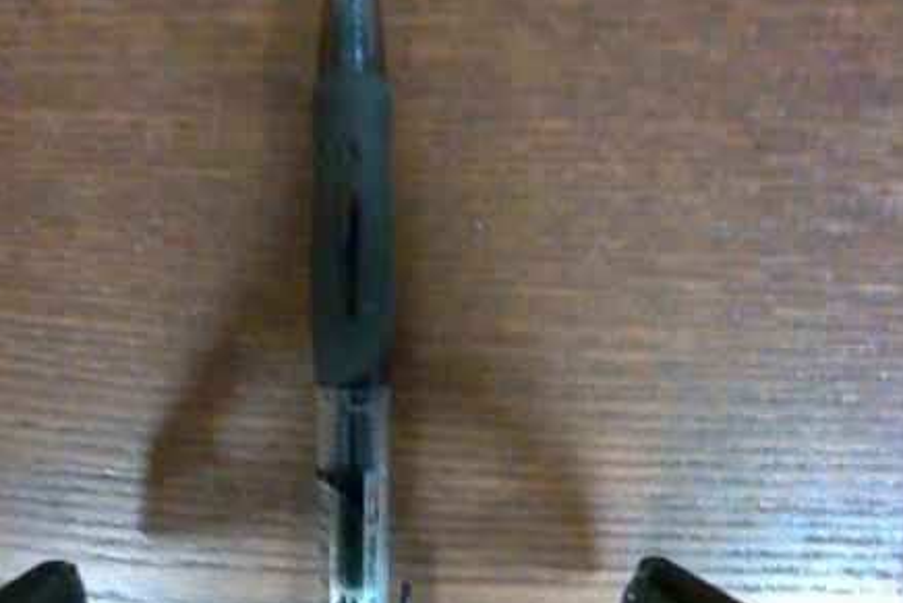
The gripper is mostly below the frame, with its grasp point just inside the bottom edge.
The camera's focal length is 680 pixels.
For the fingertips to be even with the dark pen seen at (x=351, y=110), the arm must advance 0.028 m.
